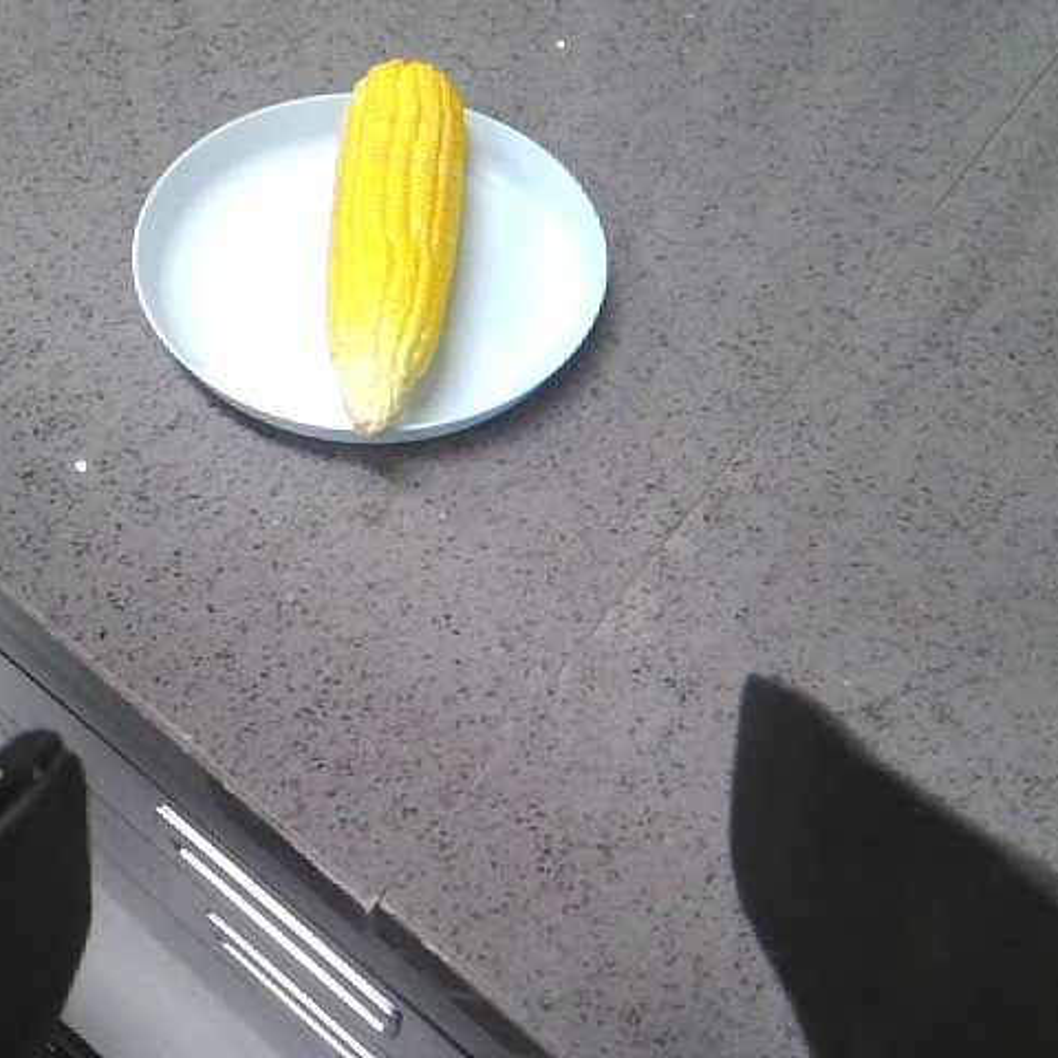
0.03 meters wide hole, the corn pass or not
No
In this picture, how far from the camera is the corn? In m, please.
0.387
